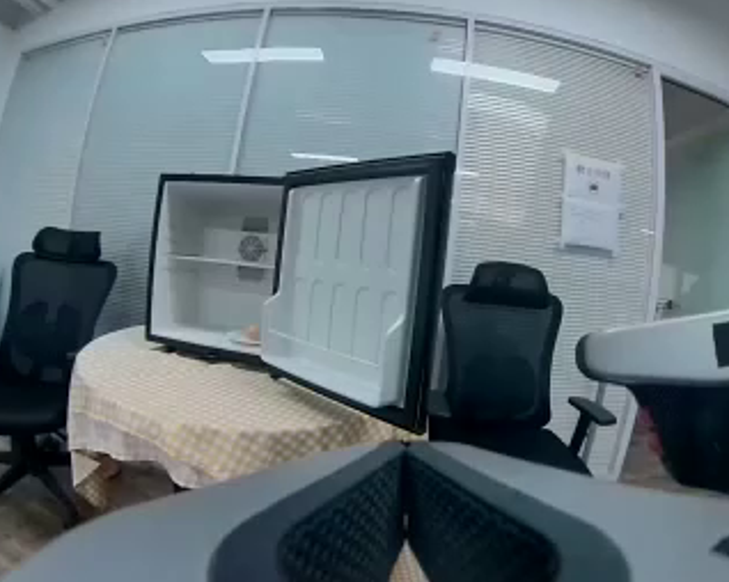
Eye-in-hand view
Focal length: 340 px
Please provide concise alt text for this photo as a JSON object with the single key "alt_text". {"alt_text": "An open mini fridge on a cloth-covered table in an office, with black mesh chairs and glass partitions behind it."}
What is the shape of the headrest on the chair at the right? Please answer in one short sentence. The headrest is roughly rectangular with rounded corners.
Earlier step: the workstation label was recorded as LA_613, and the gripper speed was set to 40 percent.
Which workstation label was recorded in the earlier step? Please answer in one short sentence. The recorded workstation label was LA_613.
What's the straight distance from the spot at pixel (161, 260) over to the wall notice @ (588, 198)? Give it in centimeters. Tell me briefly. It's about 182.6 cm.
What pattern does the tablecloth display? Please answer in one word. Checkered
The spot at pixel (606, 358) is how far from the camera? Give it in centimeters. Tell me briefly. It's about 13.9 cm away.
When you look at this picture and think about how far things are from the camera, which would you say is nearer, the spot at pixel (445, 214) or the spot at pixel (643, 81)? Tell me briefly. The closer one is the spot at pixel (445, 214).
